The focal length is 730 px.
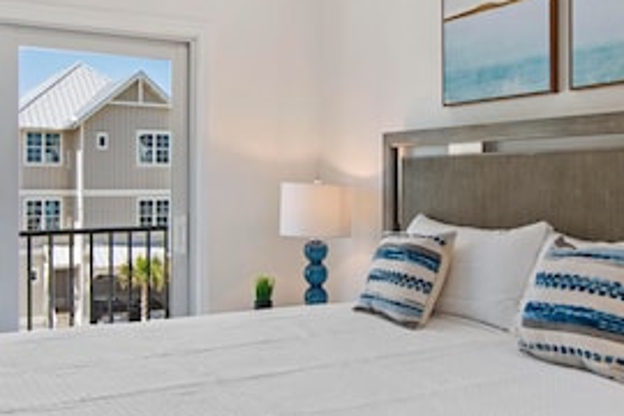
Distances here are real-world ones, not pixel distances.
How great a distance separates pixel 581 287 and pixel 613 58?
2.93ft

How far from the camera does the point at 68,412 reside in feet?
5.40

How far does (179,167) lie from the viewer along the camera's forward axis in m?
3.85

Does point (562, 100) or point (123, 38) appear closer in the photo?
point (562, 100)

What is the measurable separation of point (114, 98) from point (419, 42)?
5.04ft

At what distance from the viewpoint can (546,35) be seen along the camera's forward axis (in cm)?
270

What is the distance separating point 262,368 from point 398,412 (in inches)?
20.7

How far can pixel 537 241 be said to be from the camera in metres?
2.51

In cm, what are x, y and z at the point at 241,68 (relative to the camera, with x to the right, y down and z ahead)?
(-37, -75, 389)

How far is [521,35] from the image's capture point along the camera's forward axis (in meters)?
2.81

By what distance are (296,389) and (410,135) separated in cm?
176

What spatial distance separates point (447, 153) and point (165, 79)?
1541 millimetres

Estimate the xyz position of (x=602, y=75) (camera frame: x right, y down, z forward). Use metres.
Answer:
(1.01, -0.46, 2.48)

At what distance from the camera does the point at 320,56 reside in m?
4.11

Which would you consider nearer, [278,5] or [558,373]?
[558,373]

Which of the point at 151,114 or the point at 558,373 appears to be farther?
the point at 151,114

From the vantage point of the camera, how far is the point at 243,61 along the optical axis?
3894 millimetres

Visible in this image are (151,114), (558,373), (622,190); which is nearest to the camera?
(558,373)

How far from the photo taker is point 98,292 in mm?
3843

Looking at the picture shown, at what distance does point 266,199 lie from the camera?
399cm

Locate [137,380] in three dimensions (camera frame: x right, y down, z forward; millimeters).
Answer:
(-447, 441, 1911)

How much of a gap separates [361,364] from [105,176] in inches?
81.1

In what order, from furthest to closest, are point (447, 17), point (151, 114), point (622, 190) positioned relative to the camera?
point (151, 114), point (447, 17), point (622, 190)
